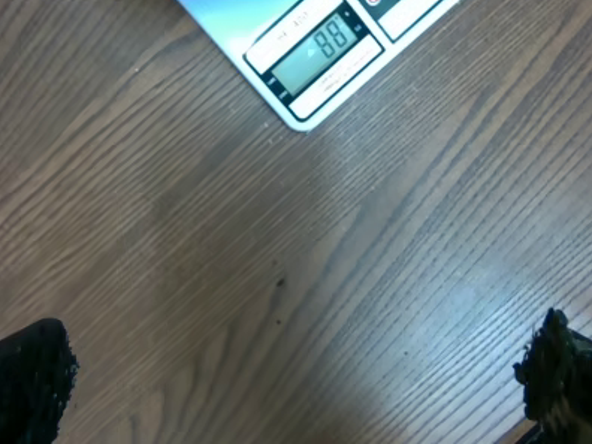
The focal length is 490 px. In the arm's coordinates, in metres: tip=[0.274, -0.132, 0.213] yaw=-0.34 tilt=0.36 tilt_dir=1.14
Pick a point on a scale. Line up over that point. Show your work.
Scale: pixel (316, 12)
Where the gripper would land: (296, 194)
Offset right in the picture ≈ 0.010 m
Offset up in the picture ≈ 0.110 m
Picture right, in the arm's axes = (cos(yaw), sin(yaw)) = (cos(-0.34), sin(-0.34)) = (0.943, -0.333)
Picture up, in the arm's axes = (-sin(yaw), cos(yaw)) = (0.333, 0.943)
Move = offset right · picture right + offset up · picture up = 0.010 · (0.943, -0.333) + 0.110 · (0.333, 0.943) = (0.046, 0.100) m
New position = tip + move = (0.274, -0.132) + (0.046, 0.100) = (0.320, -0.032) m
Distance to move = √(0.046² + 0.100²) = 0.110 m
Already lined up (within 0.02 m)? 0.110 ≥ 0.02, so no
